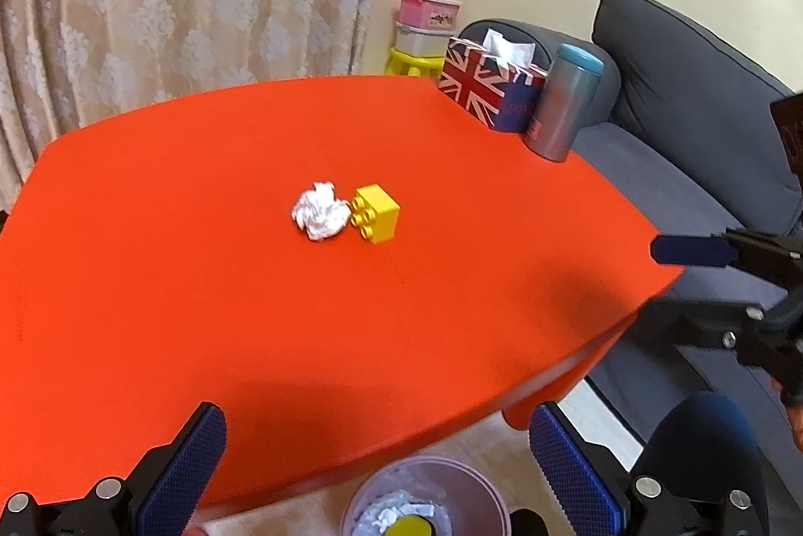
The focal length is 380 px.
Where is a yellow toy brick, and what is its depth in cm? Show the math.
Location: (376, 212)
Edge pixels: (354, 194), (394, 234)
Apparent span = √((394 - 354)² + (234 - 194)²) = 57 px
Physical span ≈ 4.3 cm
Distance = focal length · physical span / apparent span = 380 · 4.3 / 57 = 28.7 cm
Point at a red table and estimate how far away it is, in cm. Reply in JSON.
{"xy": [190, 320], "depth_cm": 22.1}
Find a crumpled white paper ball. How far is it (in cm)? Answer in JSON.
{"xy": [320, 212], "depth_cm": 26.1}
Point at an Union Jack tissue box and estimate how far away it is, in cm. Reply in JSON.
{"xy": [487, 82], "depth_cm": 44.3}
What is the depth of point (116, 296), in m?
0.222
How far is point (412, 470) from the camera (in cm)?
48.5
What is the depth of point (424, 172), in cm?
36.6
